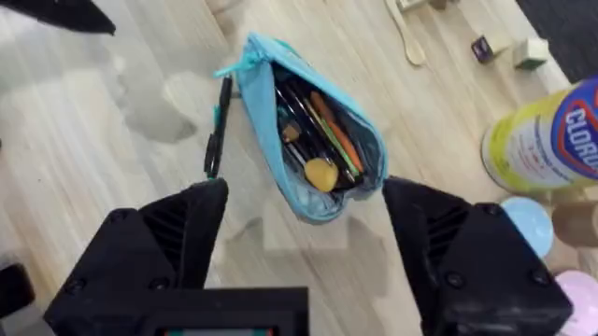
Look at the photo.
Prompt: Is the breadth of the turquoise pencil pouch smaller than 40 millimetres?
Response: Nope

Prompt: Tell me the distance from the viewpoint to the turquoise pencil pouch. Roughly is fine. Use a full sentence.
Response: Relative to the camera, the turquoise pencil pouch sits at a depth of 342 millimetres.

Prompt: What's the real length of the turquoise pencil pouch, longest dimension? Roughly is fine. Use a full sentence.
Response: The physical length of the turquoise pencil pouch comes to roughly 210 millimetres.

